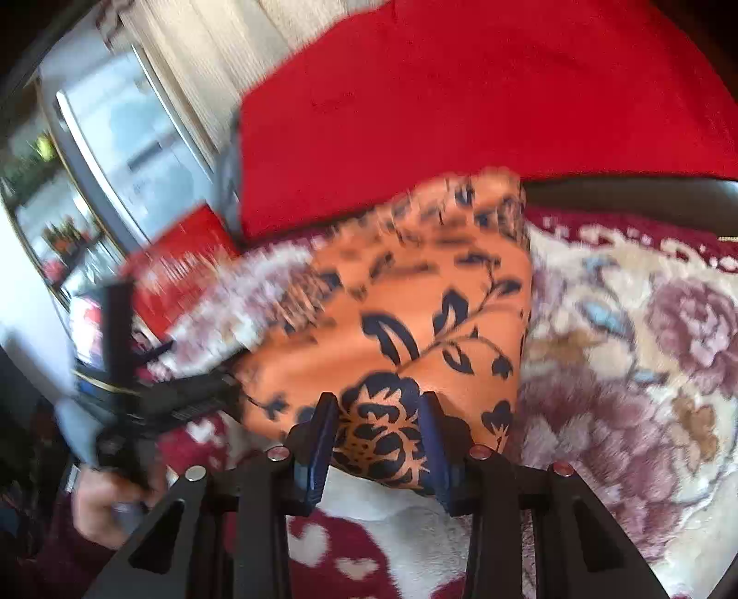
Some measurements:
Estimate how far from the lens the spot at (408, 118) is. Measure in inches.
15.8 in
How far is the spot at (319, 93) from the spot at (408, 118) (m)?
0.257 m
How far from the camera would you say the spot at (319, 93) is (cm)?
48.4 cm
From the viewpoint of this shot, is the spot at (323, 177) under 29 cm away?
nope
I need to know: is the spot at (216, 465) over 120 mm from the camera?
yep
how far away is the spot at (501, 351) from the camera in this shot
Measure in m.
0.135 m
